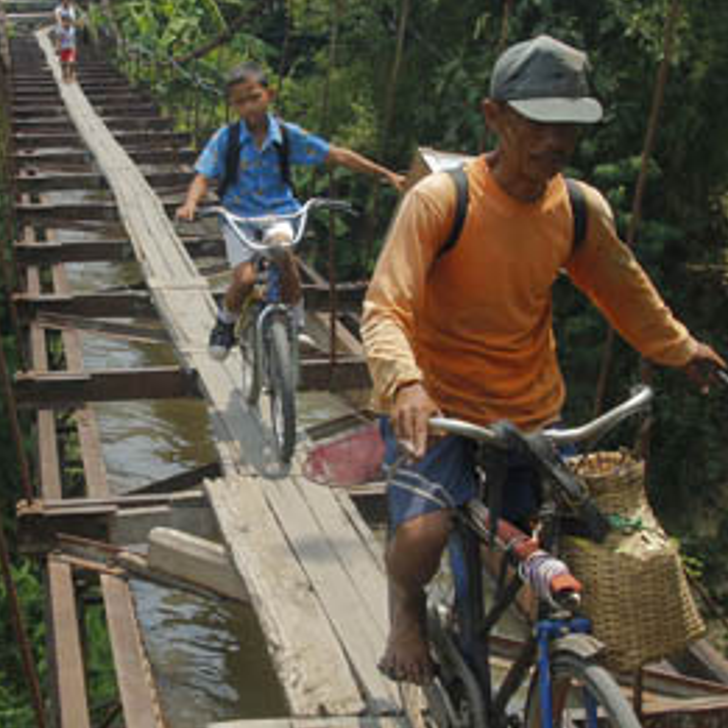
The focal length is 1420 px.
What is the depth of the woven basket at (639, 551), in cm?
257.8
